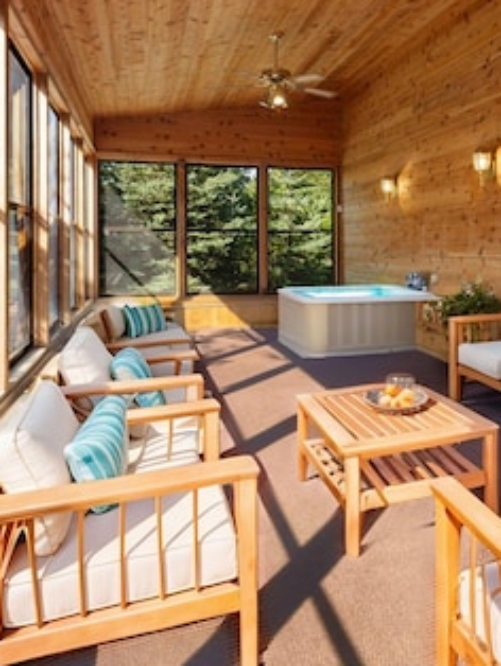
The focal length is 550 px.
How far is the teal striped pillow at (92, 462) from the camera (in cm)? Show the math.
Edges: (104, 396), (104, 513)
True size ≈ 37.8 cm
Size in pixels = 513 − 396 = 117 px
Depth = focal length × true size ÷ size in pixels = 550 × 37.8 ÷ 117 = 177.7 cm
